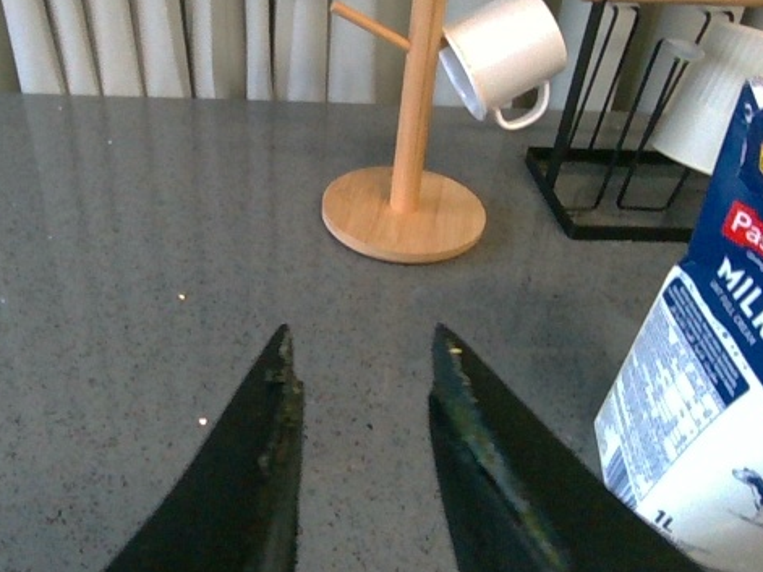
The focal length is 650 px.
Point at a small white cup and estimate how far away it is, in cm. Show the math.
Position in the image: (504, 51)
Edge pixels: (457, 90), (561, 38)
Span in the image = √((561 − 457)² + (90 − 38)²) = 116 px
True span ≈ 7.8 cm
Depth = focal length × true span / span in the image = 650 × 7.8 / 116 = 43.7 cm
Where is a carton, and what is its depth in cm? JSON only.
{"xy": [705, 415], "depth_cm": 24.4}
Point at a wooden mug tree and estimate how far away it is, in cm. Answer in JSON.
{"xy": [402, 213], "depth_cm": 50.5}
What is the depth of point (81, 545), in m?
0.281
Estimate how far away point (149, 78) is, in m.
0.711
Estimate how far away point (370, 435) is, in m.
0.338
